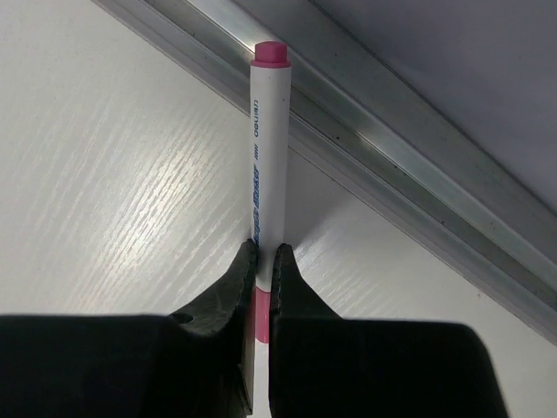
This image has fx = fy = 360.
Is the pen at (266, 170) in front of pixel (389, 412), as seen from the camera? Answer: no
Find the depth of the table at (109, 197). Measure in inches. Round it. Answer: 5 inches
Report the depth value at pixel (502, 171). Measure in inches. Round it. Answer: 6 inches
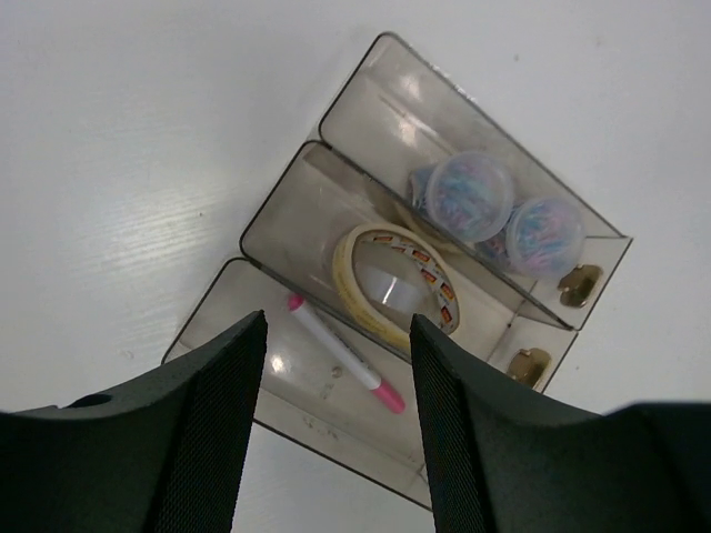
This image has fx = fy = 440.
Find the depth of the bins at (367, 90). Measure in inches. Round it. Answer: 12 inches
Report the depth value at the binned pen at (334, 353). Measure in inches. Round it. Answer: 13 inches
